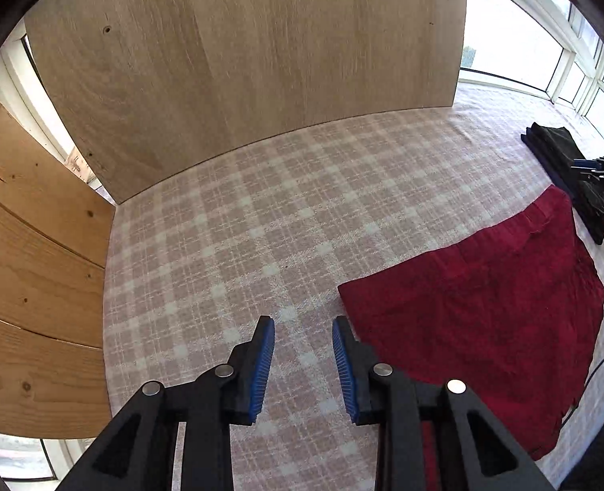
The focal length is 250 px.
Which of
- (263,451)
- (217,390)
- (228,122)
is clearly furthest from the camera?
(228,122)

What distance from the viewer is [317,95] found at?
0.827ft

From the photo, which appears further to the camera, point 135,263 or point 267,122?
point 267,122

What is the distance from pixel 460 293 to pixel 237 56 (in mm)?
299

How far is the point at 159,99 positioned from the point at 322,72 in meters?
0.178

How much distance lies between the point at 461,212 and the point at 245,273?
22.1cm

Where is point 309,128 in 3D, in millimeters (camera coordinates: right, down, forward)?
(9, -146, 283)

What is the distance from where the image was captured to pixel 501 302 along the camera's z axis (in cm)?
16.5

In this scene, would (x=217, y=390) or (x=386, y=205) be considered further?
(x=386, y=205)

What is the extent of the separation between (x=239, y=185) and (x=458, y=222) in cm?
22.6

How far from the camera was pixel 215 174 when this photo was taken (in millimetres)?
254

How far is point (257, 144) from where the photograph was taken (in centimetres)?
27.3

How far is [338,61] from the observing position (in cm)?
22.3

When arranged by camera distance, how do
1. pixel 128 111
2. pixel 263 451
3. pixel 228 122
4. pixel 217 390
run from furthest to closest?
1. pixel 228 122
2. pixel 128 111
3. pixel 263 451
4. pixel 217 390

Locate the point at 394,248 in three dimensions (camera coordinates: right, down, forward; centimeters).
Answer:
(7.9, 0.2, 20.1)

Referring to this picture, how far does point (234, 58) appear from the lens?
0.613 feet

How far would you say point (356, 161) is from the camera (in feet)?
0.823

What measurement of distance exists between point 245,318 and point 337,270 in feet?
0.268

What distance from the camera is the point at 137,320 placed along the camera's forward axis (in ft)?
0.593

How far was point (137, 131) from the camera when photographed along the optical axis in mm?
199

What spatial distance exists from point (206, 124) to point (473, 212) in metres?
0.303

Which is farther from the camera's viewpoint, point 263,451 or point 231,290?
point 231,290

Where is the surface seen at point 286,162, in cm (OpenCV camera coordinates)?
(-1.6, -8.8, 25.4)
